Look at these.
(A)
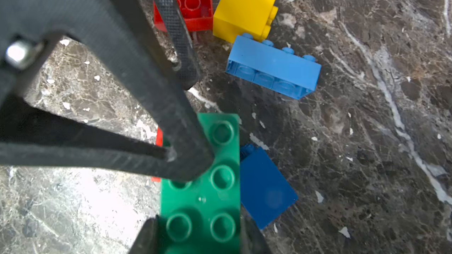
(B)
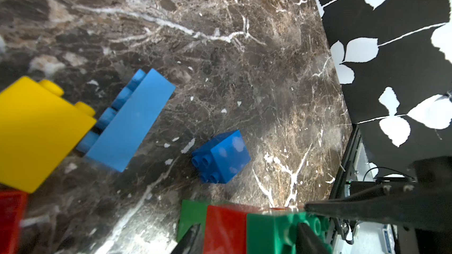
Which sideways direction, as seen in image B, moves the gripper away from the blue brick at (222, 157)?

Right

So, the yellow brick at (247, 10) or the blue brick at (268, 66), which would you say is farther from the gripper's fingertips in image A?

The yellow brick

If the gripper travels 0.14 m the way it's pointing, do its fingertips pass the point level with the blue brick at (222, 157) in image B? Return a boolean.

True

